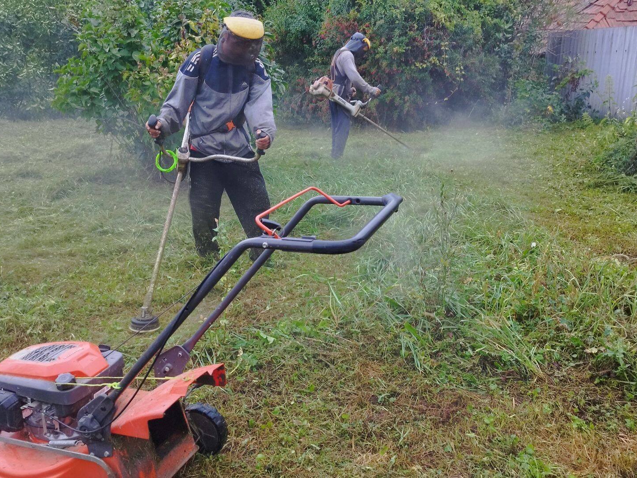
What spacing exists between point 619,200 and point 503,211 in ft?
5.46

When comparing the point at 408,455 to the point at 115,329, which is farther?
the point at 115,329

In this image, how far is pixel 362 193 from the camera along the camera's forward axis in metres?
6.20

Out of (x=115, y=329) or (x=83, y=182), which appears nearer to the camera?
(x=115, y=329)

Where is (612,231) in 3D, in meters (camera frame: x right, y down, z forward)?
(2.71, -0.07, 5.44)

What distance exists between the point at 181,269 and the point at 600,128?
27.2ft

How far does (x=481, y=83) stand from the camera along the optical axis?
11782 millimetres

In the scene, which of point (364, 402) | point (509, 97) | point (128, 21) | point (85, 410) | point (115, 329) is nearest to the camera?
point (85, 410)

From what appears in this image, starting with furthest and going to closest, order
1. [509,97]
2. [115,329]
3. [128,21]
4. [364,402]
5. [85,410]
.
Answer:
[509,97]
[128,21]
[115,329]
[364,402]
[85,410]

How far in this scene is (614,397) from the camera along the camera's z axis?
10.1 feet

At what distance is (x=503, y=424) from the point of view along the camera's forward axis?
9.54 feet

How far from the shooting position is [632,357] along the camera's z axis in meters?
3.19

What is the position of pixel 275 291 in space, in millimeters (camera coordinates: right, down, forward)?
(-318, 390, 4393)

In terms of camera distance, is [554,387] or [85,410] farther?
[554,387]

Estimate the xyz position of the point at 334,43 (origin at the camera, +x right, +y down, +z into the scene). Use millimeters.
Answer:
(324, -3916, 11879)

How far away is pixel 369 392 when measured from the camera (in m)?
3.22

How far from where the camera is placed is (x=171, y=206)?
408 centimetres

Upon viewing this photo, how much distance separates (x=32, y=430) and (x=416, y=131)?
10.4 metres

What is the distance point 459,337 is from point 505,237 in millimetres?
1417

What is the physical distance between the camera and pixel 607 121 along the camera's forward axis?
34.3ft

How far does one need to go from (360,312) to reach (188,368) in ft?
3.64

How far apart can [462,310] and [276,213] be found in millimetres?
2628

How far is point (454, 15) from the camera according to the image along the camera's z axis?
1108 centimetres
